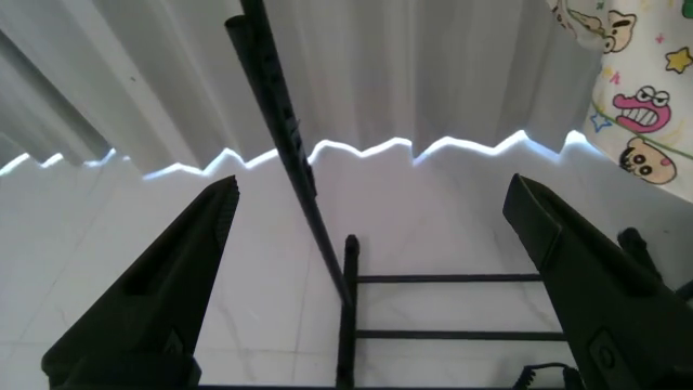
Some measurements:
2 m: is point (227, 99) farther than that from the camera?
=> nope
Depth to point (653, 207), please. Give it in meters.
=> 0.936 m
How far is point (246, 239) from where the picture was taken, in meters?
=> 1.032 m
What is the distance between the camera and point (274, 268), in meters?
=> 0.964 m
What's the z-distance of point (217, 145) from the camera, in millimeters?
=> 1225 mm
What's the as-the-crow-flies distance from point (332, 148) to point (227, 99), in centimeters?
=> 36.9 cm
